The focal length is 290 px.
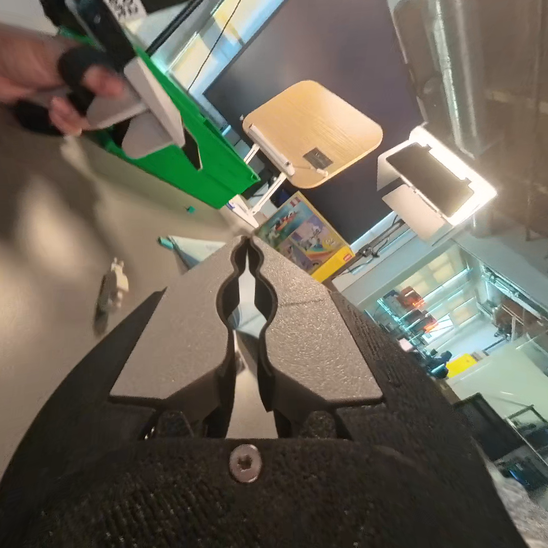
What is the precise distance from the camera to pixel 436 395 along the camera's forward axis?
0.07 m

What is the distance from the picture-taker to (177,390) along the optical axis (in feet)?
0.21

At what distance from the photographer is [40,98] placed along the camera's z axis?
21.8cm

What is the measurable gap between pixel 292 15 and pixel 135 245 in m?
1.63

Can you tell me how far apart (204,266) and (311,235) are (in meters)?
0.47

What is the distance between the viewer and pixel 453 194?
0.59m

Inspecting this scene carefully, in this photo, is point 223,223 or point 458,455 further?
point 223,223

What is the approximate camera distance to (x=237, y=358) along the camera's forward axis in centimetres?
25.7

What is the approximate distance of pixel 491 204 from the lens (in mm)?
4660

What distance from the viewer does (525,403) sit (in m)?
4.90

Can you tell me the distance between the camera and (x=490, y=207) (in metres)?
4.47

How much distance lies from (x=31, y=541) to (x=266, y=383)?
5.2 centimetres

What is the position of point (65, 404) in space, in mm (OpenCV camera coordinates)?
(-46, 29, 60)

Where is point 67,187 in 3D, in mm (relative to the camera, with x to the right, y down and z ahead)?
(-171, -71, 219)

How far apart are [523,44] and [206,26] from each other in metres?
2.84

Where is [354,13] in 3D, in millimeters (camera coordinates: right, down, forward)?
(387, -1291, 1418)

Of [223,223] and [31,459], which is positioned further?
[223,223]

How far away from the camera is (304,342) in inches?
3.14

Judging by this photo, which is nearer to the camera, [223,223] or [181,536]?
[181,536]

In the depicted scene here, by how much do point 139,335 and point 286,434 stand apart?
0.18 meters

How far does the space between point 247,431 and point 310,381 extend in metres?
0.16
